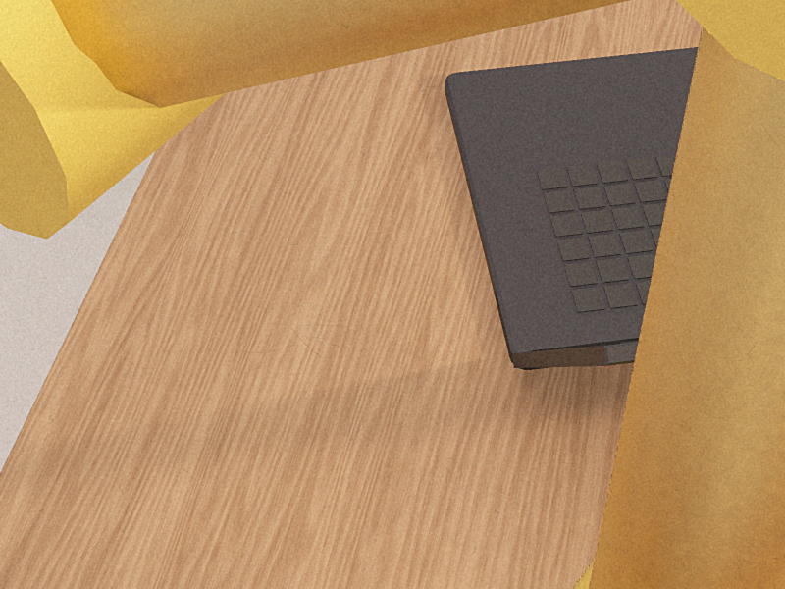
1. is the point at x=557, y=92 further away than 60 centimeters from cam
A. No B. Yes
B
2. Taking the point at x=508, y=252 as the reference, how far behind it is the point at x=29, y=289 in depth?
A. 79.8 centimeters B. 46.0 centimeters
A
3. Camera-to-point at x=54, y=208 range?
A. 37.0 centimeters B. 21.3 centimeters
A
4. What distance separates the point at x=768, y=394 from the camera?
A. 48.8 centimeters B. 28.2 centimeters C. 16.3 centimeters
B
